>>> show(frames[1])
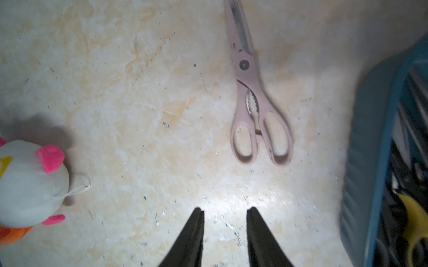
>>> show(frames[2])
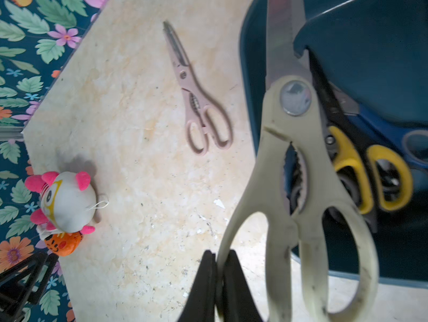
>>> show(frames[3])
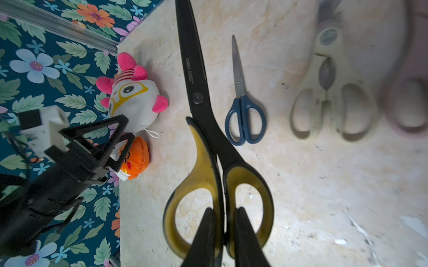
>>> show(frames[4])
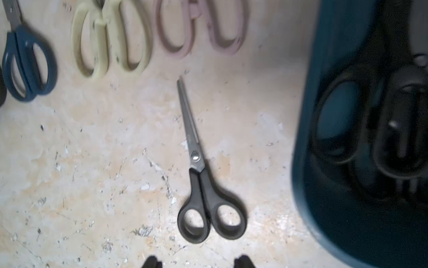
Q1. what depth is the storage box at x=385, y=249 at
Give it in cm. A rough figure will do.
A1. 14 centimeters

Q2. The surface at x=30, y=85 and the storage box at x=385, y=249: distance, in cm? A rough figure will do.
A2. 32 centimeters

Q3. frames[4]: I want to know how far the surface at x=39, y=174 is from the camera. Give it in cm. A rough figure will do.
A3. 25 centimeters

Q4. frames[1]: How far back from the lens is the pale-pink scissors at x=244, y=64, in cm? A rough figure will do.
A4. 18 centimeters

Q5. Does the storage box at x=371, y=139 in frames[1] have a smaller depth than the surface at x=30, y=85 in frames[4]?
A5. yep

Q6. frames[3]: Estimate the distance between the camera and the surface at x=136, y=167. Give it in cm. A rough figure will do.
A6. 35 centimeters

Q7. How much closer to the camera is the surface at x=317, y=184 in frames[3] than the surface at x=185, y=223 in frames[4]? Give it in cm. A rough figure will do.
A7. 4 centimeters

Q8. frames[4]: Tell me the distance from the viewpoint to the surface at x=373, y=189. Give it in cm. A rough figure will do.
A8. 17 centimeters

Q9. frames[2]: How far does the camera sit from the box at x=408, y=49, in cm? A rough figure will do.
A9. 16 centimeters

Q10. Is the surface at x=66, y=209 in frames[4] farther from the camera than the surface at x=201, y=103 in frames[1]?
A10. yep

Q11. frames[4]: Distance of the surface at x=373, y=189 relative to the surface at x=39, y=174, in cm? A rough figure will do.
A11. 32 centimeters

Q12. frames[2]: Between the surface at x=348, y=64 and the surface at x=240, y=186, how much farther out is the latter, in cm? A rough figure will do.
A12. 8 centimeters

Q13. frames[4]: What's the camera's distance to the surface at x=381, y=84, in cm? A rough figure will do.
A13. 16 centimeters

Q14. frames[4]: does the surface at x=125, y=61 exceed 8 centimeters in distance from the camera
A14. yep

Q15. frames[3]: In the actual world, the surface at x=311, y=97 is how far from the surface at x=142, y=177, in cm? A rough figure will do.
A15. 41 centimeters

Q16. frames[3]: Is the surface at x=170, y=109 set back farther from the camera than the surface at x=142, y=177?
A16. nope

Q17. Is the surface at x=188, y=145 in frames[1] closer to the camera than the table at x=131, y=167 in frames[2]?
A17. yep

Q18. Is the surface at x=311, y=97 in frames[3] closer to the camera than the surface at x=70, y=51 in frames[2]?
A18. yep

